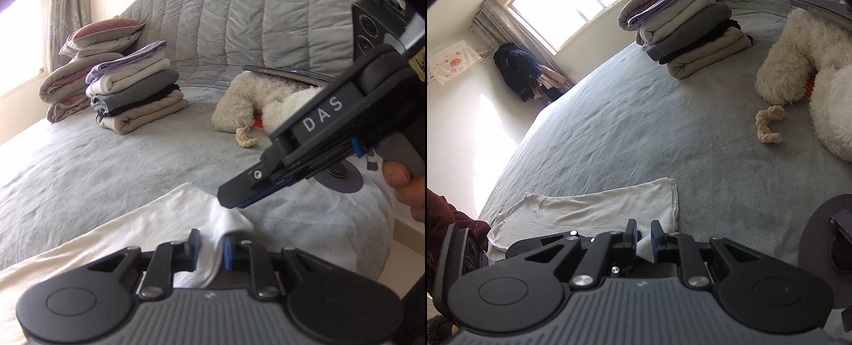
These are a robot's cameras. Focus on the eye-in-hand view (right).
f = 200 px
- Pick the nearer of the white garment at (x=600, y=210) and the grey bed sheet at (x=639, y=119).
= white garment
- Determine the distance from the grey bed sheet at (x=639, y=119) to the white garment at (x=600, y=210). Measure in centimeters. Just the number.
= 19.9
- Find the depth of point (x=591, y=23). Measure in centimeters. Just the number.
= 197.9
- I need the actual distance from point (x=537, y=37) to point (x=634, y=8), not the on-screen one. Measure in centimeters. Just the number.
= 232.3
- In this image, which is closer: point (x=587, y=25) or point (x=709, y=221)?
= point (x=709, y=221)
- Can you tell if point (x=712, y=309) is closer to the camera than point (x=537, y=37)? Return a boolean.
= true
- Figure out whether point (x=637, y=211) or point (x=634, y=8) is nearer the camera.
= point (x=637, y=211)
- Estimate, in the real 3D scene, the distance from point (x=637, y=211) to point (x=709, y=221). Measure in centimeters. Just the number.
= 9.0
